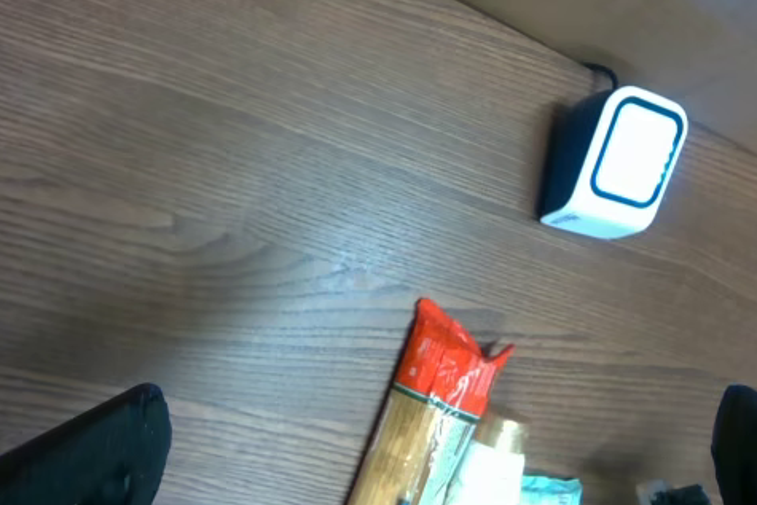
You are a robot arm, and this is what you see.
Operator: With depth held fixed, what translation aligns the gripper with the green packet at column 549, row 491?
Robot: right: 10.4 centimetres, down: 33.7 centimetres
Operator: Project the fingertip-to-green packet at column 549, row 491 vector onto the approach axis: how long is it?
Robot: about 23.8 centimetres
